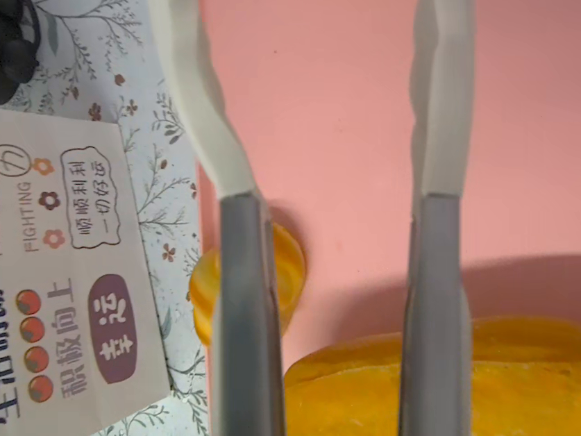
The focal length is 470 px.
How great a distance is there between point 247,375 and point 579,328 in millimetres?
181

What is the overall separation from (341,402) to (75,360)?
19.2 centimetres

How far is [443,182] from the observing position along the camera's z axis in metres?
0.073

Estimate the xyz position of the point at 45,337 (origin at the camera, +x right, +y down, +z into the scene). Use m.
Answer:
(-0.153, 0.070, 0.318)

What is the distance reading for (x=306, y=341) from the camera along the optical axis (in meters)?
0.308

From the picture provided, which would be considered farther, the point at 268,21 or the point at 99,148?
the point at 99,148

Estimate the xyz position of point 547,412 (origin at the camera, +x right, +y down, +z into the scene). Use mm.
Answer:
(104, 73, 181)

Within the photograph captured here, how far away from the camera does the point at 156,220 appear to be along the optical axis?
1.255 ft

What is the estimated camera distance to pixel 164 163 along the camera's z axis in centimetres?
37.4

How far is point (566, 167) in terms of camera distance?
0.714 ft

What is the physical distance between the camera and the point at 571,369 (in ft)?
0.581

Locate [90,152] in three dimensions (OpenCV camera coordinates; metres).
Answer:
(-0.150, -0.048, 0.373)

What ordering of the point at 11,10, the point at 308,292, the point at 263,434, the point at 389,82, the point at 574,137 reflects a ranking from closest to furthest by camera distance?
1. the point at 263,434
2. the point at 574,137
3. the point at 389,82
4. the point at 308,292
5. the point at 11,10

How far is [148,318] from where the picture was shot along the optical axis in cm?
38.0

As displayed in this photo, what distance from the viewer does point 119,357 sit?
1.164ft

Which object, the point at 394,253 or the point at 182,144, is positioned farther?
the point at 182,144

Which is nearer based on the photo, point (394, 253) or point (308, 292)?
point (394, 253)

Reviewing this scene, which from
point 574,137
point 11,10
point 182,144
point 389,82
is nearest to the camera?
point 574,137

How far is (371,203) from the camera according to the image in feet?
0.908

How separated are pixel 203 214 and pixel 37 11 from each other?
10.78 inches

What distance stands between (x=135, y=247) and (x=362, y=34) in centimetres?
23.4

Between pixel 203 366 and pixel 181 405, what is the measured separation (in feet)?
0.131

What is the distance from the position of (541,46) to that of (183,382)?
328mm
